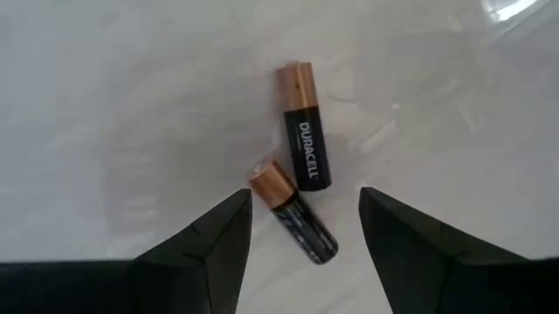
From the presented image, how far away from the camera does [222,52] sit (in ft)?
0.352

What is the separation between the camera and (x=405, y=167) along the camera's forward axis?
0.130m

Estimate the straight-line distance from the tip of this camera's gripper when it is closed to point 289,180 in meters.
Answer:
0.012

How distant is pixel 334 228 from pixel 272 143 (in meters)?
0.048

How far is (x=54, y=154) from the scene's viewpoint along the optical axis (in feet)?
0.335

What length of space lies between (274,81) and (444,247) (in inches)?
3.17

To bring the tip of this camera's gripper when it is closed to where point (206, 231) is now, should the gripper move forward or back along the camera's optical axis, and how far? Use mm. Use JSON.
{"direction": "back", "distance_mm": 39}

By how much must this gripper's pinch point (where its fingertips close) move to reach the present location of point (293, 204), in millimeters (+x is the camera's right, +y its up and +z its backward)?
(-5, -1, -4)

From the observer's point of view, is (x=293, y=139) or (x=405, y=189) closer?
(x=293, y=139)

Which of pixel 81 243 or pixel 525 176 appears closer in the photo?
pixel 81 243

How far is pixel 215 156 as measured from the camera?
113 millimetres

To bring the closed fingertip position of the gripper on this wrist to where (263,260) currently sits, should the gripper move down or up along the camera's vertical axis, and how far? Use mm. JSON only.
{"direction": "down", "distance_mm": 28}

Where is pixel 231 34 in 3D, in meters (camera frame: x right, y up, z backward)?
(-0.018, 0.046, -0.107)

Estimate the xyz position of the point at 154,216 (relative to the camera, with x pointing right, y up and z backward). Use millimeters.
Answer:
(-49, -24, -112)

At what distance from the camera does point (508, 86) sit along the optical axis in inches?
5.27

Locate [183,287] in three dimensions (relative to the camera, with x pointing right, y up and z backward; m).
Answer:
(-0.016, -0.023, -0.049)

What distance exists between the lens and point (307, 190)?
112 millimetres

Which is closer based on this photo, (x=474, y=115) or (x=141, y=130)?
(x=141, y=130)

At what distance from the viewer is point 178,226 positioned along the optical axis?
0.115 metres

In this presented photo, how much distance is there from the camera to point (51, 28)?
0.096 meters

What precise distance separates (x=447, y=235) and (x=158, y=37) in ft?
0.363

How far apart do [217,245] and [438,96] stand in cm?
11.6

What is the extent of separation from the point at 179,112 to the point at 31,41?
0.053m

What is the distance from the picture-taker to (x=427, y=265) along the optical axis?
0.066m

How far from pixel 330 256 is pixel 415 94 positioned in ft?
0.263
